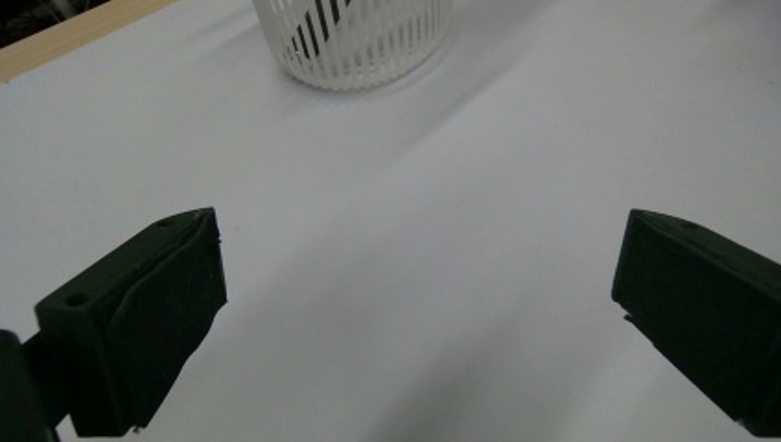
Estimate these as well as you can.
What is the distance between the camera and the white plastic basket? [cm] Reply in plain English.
21.9 centimetres or so.
